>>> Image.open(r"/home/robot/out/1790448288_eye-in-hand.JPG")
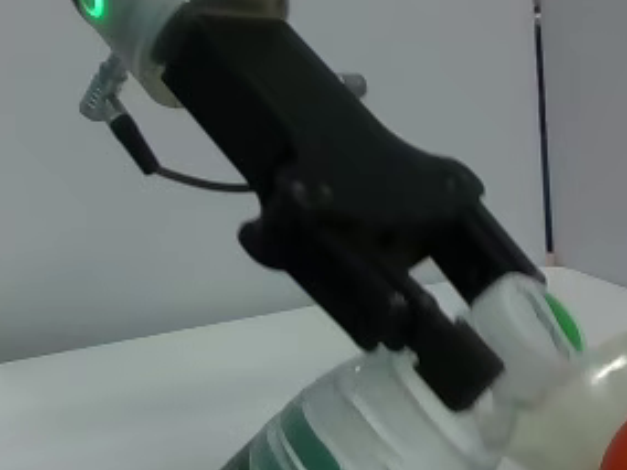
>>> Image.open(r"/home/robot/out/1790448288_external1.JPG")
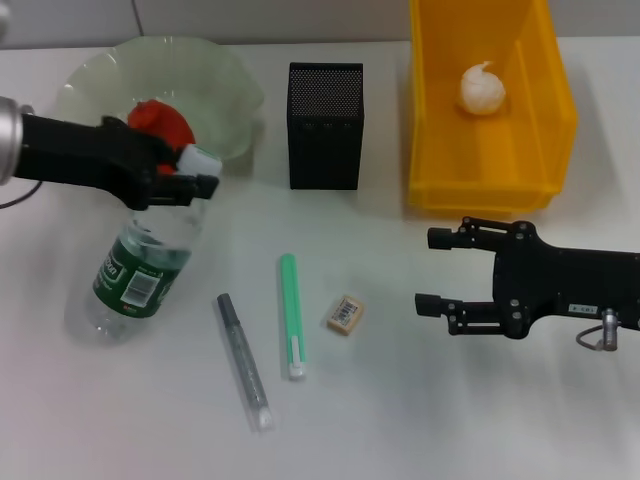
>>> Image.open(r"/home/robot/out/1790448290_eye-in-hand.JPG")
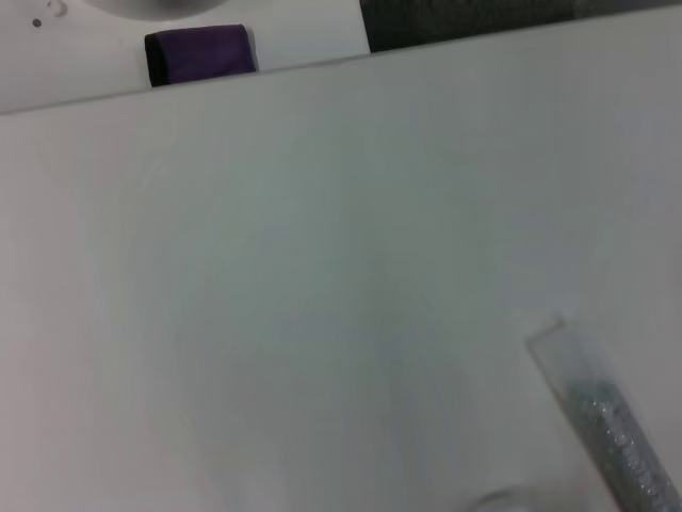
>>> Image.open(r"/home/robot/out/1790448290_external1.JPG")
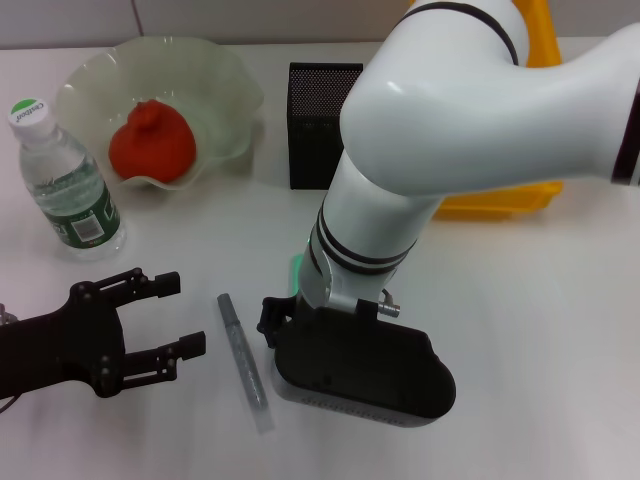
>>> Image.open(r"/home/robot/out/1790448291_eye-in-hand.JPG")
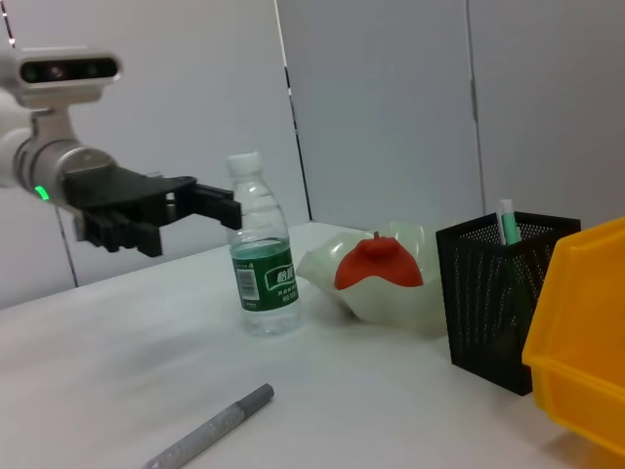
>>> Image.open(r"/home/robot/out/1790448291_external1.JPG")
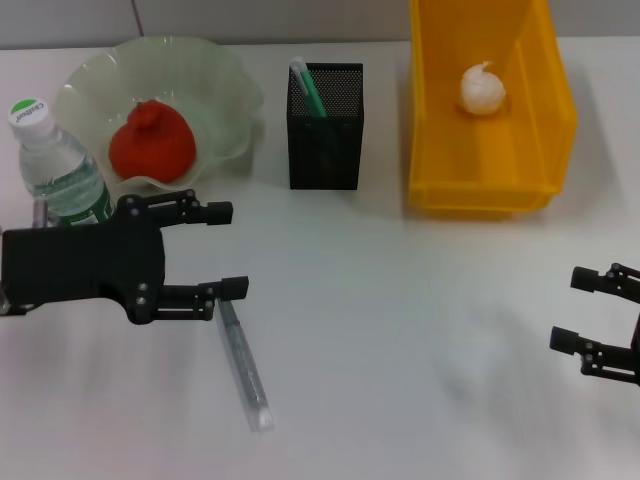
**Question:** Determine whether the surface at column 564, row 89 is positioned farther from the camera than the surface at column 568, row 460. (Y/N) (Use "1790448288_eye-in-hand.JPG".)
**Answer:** Y

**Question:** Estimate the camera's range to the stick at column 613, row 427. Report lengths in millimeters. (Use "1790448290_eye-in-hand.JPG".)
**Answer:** 179 millimeters, roughly.

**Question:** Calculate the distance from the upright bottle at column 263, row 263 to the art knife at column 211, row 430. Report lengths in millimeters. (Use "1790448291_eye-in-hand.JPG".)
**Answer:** 185 millimeters

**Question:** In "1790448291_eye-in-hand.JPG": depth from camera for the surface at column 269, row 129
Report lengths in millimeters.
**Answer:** About 1004 millimeters from the camera.

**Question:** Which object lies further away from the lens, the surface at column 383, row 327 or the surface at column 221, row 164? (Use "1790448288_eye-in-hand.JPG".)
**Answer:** Probably the surface at column 221, row 164.

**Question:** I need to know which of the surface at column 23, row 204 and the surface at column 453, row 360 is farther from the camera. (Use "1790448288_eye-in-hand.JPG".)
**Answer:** That would be the surface at column 23, row 204.

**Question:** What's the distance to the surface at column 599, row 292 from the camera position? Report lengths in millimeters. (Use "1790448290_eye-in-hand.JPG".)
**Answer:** Close to 191 millimeters.

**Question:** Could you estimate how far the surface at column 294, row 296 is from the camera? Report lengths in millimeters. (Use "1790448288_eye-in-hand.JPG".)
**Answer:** Around 922 millimeters.

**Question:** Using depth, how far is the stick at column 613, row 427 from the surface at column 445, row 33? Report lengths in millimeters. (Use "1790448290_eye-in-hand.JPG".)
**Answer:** Straight line: 902 millimeters.

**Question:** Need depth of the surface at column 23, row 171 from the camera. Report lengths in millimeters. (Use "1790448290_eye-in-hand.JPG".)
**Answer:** Approximately 160 millimeters.

